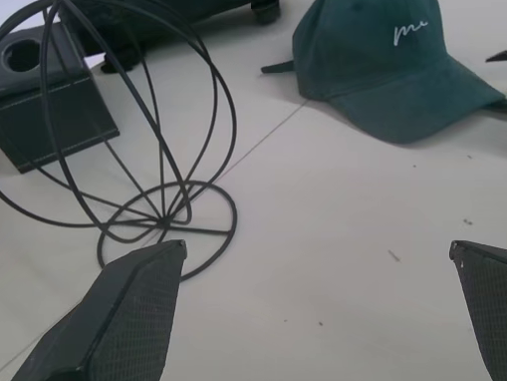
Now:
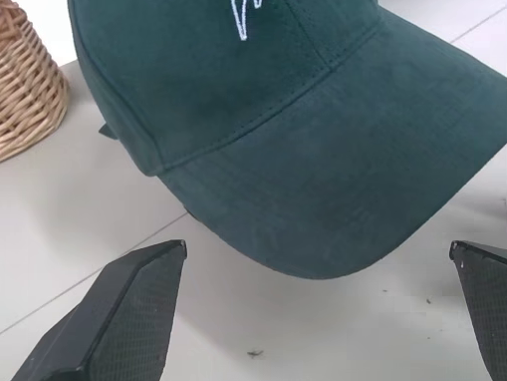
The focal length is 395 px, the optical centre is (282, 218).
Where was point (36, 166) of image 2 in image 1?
out of view
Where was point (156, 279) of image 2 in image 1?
on the gripper
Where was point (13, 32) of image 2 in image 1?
out of view
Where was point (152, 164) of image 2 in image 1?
moved
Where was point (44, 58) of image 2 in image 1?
out of view
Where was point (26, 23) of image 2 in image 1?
out of view
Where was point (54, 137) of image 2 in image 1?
out of view
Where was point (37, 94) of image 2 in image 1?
out of view
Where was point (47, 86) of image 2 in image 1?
out of view
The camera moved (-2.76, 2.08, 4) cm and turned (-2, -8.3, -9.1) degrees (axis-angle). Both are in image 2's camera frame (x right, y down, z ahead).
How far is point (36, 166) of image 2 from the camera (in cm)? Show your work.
In image 1: out of view, so can't triangulate
Estimated depth ≈ 36.4 cm
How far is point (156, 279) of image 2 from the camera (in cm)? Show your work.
In image 1: it moves with the camera, so can't triangulate
Estimated depth ≈ 8.2 cm
